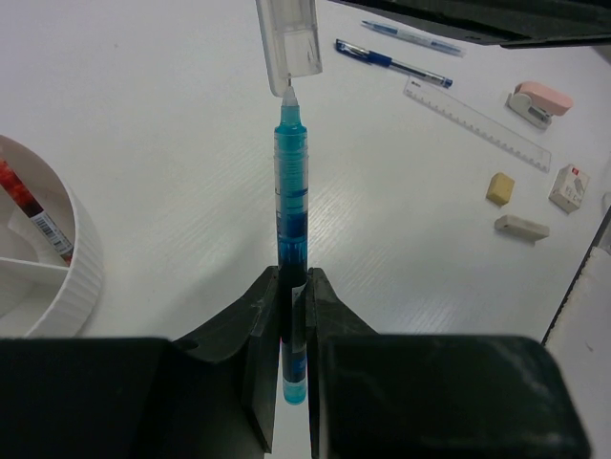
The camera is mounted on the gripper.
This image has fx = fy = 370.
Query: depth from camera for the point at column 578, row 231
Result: approx. 441 mm
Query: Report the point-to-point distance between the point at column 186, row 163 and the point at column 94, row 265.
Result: approx. 130 mm
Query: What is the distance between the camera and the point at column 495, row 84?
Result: approx. 488 mm
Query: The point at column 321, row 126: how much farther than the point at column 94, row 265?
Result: approx. 147 mm
